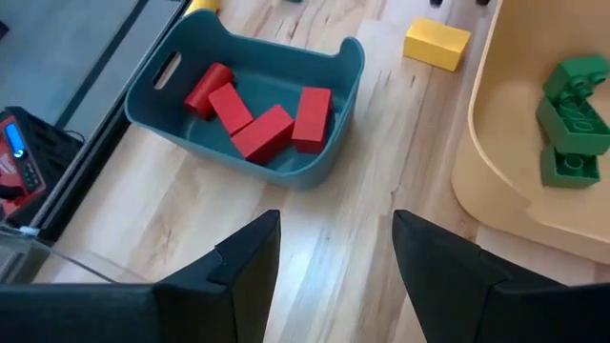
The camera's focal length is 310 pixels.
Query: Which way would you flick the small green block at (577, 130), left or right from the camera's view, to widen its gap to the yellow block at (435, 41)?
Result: right
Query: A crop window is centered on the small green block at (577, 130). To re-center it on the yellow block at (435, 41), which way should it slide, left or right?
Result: left
